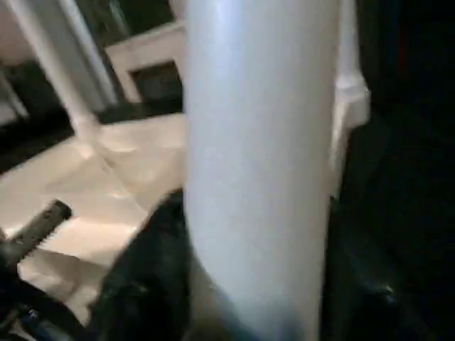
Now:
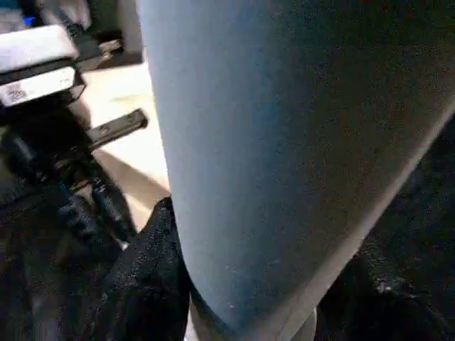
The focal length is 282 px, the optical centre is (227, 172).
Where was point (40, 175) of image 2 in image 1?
out of view
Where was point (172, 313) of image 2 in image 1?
on the gripper
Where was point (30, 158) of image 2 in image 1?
out of view
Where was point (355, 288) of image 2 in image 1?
on the gripper
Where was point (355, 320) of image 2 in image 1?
on the gripper
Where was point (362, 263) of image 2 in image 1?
on the gripper
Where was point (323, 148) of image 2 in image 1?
moved
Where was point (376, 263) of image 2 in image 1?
on the gripper
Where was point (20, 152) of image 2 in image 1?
out of view
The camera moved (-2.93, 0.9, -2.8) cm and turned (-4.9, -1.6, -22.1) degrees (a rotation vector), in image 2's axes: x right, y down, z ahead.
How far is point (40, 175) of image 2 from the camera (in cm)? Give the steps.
Match in image 1: out of view, so can't triangulate
Estimated depth: about 18.3 cm
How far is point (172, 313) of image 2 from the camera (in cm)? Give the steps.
Match in image 1: it moves with the camera, so can't triangulate
Estimated depth: about 6.7 cm
